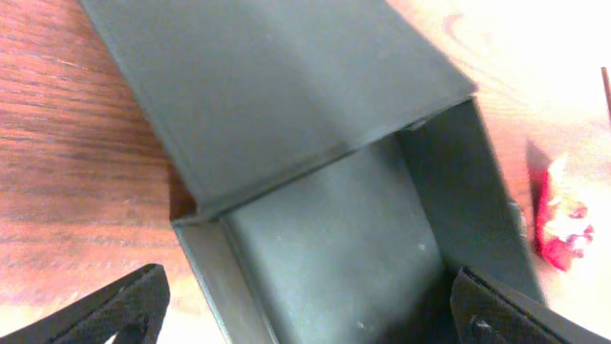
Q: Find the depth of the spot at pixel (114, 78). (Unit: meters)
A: The depth is 0.166 m.
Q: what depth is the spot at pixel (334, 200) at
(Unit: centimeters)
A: 23.2 cm, roughly.
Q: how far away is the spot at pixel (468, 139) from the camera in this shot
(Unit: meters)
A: Depth: 0.223 m.
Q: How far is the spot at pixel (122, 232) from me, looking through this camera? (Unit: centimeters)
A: Estimated at 15.9 cm.
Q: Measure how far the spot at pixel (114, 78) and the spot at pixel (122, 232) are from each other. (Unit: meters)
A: I get 0.082 m.
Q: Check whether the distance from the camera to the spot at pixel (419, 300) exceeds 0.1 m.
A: Yes
